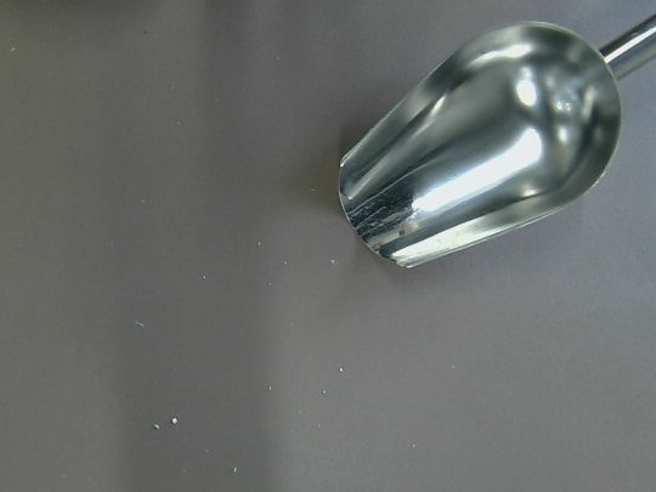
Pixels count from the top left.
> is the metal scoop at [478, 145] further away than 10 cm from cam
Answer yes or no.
yes
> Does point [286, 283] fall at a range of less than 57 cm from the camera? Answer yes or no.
yes
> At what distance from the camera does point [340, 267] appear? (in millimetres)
From the lens, point [340, 267] is about 323 mm away.
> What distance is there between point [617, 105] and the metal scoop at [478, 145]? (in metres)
The estimated distance from the metal scoop at [478, 145] to point [617, 105] is 0.067 m.
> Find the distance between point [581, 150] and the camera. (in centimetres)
Along the camera's viewing axis, point [581, 150] is 28.7 cm out.
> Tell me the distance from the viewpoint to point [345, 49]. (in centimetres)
Point [345, 49] has a depth from the camera of 31.9 cm.
